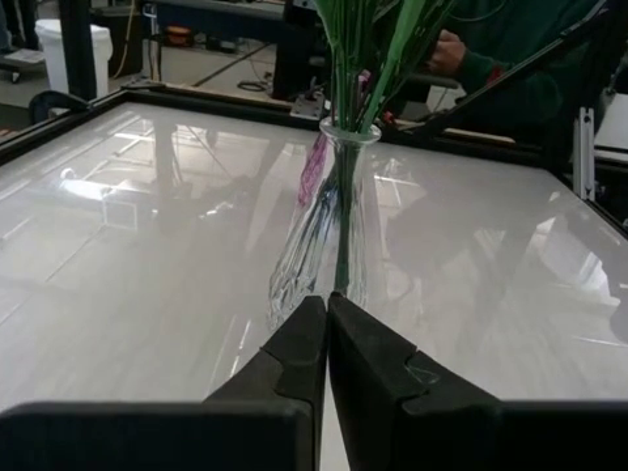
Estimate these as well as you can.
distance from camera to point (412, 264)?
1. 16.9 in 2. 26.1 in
1. 16.9 in
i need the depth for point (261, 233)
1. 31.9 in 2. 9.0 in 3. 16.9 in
3. 16.9 in
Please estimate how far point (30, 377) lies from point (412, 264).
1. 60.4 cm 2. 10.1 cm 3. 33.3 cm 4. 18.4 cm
3. 33.3 cm
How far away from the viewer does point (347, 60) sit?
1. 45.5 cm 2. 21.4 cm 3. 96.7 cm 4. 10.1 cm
2. 21.4 cm
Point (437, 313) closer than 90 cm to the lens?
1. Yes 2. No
1. Yes
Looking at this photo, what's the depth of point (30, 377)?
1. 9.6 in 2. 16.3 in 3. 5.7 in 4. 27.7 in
1. 9.6 in
